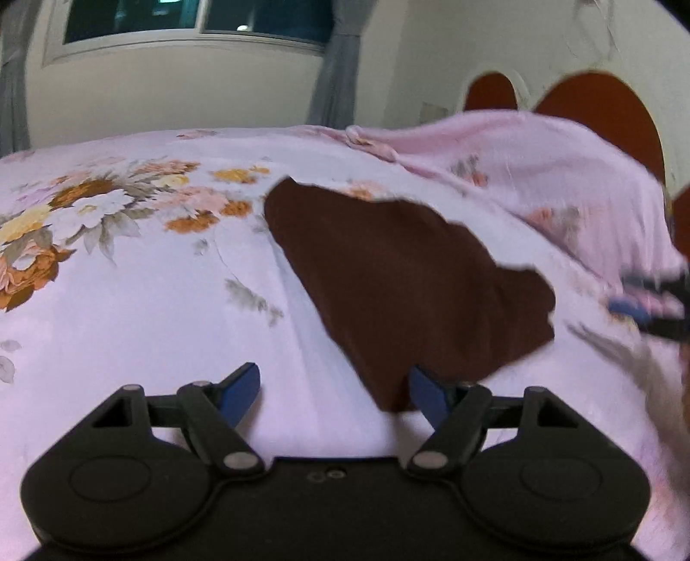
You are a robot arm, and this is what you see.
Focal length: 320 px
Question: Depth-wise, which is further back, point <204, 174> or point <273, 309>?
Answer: point <204, 174>

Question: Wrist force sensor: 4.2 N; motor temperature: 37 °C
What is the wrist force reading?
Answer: 4.2 N

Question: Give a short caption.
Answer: A gripper approaches a brown cloth lying on a flowery bed.

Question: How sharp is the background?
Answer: The background looks soft and slightly blurry.

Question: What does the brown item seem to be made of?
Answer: Soft fabric

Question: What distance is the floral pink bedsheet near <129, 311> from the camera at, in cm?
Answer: roughly 20 centimeters

